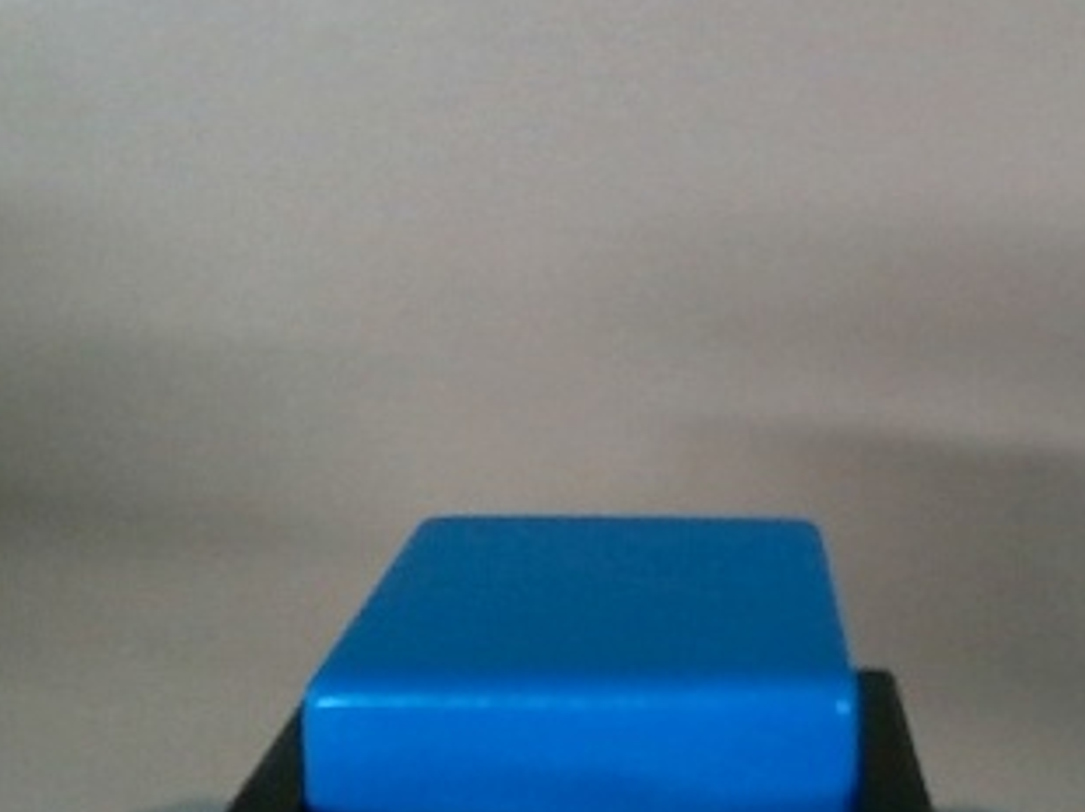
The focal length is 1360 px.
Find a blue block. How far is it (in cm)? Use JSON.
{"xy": [582, 726], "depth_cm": 12.4}
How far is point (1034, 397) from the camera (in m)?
0.31
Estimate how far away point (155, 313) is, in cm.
32.3
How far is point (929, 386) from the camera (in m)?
0.31
